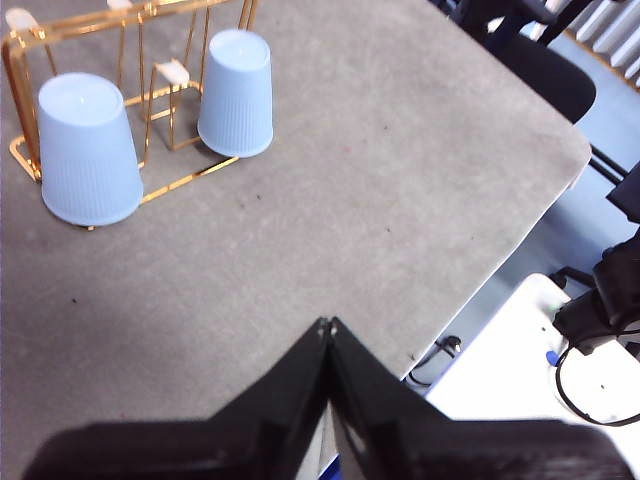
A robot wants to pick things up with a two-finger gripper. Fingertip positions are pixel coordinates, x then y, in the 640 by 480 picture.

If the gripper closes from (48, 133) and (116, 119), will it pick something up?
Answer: No

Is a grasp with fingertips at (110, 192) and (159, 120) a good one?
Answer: No

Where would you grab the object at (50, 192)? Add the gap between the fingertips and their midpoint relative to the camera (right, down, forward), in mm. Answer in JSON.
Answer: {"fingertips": [[23, 138], [144, 133]], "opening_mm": 85, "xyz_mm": [-189, -82, 358]}

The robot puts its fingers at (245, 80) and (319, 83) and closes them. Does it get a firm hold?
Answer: No

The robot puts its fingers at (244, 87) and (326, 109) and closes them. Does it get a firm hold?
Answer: No

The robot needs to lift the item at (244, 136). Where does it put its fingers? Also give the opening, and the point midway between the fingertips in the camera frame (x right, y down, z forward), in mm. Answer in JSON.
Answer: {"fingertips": [[193, 69], [279, 93]], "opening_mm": 85, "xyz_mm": [-89, -158, 452]}

